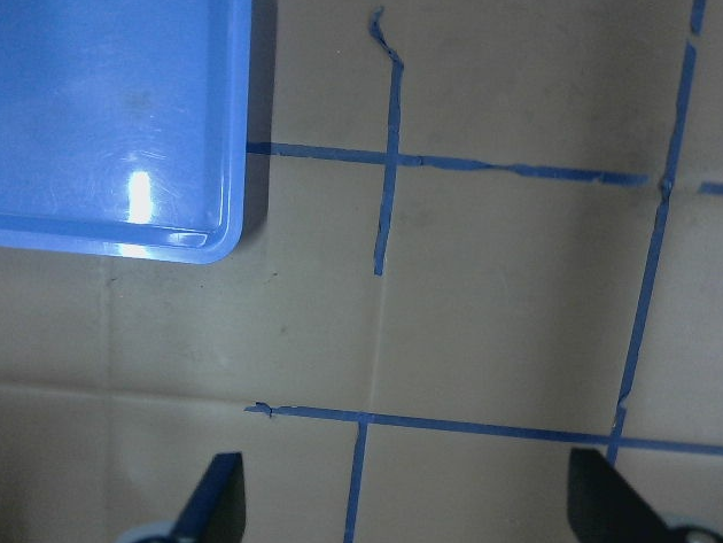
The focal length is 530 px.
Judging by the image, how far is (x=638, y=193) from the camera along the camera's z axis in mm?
456

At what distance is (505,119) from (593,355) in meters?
0.227

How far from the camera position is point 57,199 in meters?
0.468

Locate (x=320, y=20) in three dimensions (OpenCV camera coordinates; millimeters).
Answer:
(-33, -204, 433)

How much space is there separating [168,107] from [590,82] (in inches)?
13.87

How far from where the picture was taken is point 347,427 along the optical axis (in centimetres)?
50.8

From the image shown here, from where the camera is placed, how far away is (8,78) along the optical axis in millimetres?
448

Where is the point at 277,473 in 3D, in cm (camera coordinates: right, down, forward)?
(-8.2, 19.6, 52.0)

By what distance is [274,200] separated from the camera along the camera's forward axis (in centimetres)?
46.4

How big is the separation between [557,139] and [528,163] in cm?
3.0

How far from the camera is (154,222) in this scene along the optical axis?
47.0cm

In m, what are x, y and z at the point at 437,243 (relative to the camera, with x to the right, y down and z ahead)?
(0.067, -0.024, 0.469)

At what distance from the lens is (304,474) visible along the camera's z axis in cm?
51.9

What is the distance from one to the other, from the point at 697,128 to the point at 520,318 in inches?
8.52

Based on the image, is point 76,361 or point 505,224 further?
point 76,361

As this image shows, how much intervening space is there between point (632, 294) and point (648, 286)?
0.050 ft

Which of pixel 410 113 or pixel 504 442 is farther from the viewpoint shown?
pixel 504 442

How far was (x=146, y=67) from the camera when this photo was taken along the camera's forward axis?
0.444 m

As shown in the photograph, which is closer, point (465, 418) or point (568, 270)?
point (568, 270)

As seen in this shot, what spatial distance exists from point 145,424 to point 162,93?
0.306 metres

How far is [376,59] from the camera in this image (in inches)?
17.26
